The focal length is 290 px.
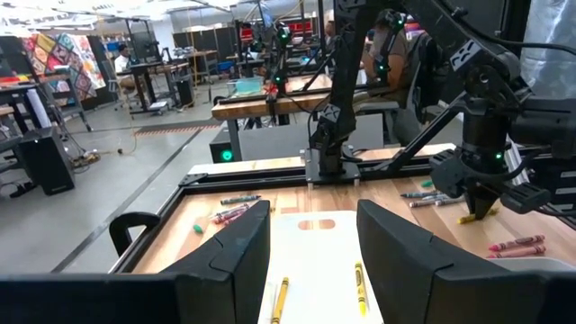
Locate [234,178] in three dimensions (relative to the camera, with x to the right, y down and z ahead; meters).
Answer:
(-0.142, 0.037, 0.751)

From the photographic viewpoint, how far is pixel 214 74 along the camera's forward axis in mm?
5470

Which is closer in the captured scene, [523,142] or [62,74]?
[523,142]

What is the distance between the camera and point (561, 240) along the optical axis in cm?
44.8

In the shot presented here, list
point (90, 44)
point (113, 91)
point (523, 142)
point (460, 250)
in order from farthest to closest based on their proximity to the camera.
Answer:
point (113, 91) → point (90, 44) → point (523, 142) → point (460, 250)

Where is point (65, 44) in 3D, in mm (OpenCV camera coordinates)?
(-3590, -1916, 4608)

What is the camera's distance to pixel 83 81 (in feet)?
15.770

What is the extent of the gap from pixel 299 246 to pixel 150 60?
18.058 ft

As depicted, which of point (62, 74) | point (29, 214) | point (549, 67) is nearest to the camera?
point (549, 67)

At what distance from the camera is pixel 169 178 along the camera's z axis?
114.79 inches

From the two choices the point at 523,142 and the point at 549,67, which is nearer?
the point at 523,142

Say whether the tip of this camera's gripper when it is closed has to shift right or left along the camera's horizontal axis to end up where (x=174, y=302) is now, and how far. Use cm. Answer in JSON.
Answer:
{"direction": "left", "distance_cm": 2.4}

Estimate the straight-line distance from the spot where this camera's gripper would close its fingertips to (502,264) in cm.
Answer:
32.4

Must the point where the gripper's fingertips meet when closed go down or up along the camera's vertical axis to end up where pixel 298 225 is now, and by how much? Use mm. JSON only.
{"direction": "down", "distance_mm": 76}

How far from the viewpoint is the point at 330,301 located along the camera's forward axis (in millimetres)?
392

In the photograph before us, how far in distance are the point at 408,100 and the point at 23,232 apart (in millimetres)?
3045

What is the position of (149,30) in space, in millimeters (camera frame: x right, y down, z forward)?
(-2373, -2276, 4899)

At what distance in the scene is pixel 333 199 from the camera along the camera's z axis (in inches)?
24.95

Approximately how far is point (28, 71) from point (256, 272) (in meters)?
4.722

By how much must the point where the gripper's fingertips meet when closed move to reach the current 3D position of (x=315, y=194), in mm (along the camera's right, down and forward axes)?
(48, 50, 553)

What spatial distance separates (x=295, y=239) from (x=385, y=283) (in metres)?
0.389

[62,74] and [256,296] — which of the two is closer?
[256,296]

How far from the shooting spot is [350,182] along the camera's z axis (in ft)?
2.256

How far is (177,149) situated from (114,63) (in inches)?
100.46

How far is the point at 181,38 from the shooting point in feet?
16.810

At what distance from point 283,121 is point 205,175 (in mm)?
1042

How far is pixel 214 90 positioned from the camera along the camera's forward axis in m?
5.490
